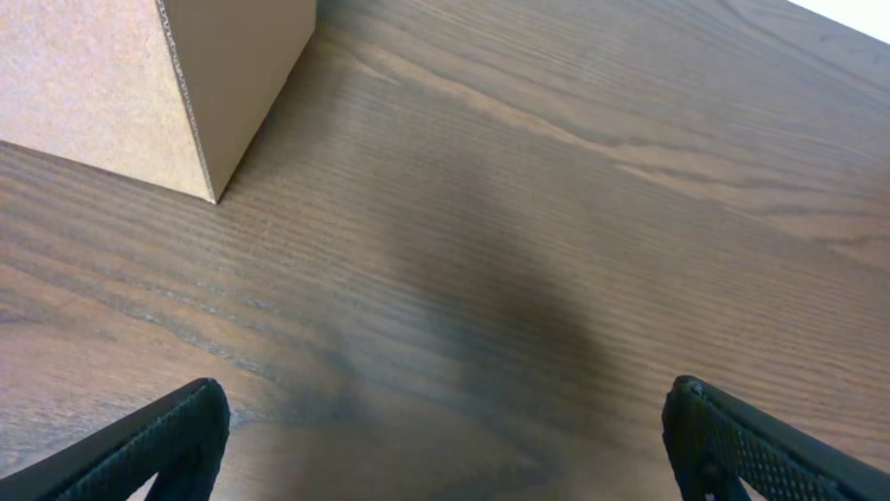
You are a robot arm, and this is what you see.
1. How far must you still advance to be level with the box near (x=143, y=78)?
~3.1 inches
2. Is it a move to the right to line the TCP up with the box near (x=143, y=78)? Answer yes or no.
No
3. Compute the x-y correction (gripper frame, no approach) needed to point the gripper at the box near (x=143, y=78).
Left 3.7 inches, then up 2.4 inches
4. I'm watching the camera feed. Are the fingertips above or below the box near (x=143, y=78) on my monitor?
Below
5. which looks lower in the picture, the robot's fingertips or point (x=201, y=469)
Point (x=201, y=469)
